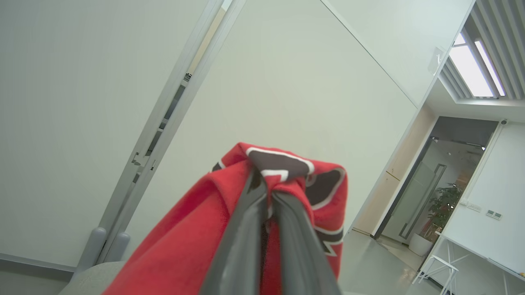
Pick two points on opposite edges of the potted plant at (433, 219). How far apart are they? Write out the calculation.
Physical span ≈ 138.8 cm
Endpoints: (415, 252), (453, 183)
Span in pixels = √((453 - 415)² + (252 - 183)²) = 79 px
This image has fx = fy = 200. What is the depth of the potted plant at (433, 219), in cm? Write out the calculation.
Distance from the camera = focal length × physical span / span in pixels = 200 × 138.8 / 79 = 351.4 cm
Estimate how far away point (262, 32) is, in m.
0.650
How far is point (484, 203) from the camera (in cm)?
230.2
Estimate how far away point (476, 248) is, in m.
2.225
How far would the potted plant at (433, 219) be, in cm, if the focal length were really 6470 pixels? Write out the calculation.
Distance from the camera = focal length × physical span / span in pixels = 6470 × 138.8 / 79 = 11367.5 cm
